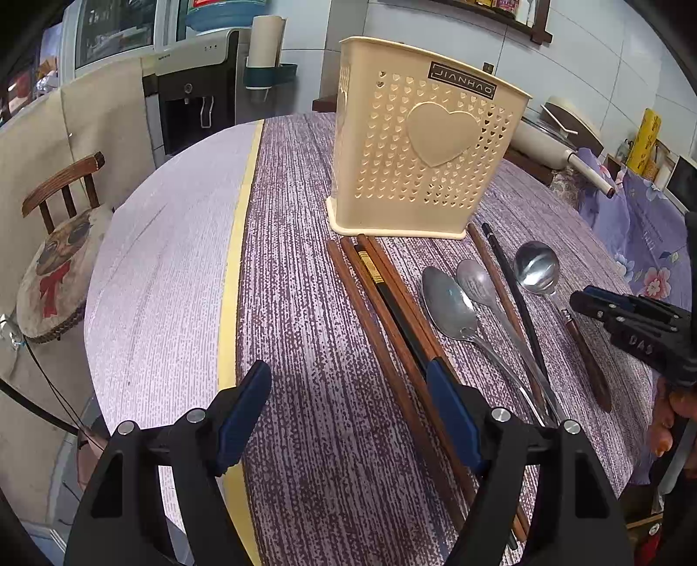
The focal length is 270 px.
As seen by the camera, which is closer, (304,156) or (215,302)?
(215,302)

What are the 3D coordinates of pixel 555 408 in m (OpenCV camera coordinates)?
(0.141, 0.079, 0.129)

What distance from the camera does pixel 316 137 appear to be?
374 millimetres

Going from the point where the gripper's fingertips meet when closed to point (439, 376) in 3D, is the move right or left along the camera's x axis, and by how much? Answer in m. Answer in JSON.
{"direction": "right", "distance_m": 0.034}

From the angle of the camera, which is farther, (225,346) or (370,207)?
(370,207)

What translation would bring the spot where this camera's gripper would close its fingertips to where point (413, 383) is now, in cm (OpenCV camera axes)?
(3.6, 1.6, 0.9)

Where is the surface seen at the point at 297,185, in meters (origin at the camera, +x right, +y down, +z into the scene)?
(-0.055, -0.113, 0.264)

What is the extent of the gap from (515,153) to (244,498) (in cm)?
92.9

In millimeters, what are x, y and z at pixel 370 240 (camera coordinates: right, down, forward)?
(16, -41, 210)

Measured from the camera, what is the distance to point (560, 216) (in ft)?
1.17

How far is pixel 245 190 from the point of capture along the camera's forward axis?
9.74 inches

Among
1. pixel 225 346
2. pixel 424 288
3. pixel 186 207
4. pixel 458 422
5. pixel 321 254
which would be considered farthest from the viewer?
pixel 186 207

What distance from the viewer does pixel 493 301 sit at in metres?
0.18

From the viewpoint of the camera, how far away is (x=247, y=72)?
502 millimetres

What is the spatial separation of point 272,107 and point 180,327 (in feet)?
2.78

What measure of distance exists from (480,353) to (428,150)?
0.472ft

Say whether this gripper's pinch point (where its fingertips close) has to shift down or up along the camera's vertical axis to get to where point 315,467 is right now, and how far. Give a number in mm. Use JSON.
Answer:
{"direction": "down", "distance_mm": 47}

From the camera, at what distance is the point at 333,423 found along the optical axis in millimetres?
122

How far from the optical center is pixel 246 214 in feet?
0.72

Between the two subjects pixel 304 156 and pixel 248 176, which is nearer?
pixel 248 176

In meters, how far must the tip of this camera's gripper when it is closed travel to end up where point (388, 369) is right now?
0.03

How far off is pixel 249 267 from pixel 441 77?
0.18 meters

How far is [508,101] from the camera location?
5.11 inches

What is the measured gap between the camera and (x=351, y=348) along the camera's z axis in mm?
151

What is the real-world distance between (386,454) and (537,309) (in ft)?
0.59

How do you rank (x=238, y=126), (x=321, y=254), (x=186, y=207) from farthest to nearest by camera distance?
(x=238, y=126) → (x=186, y=207) → (x=321, y=254)

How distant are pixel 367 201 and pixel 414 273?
0.216ft
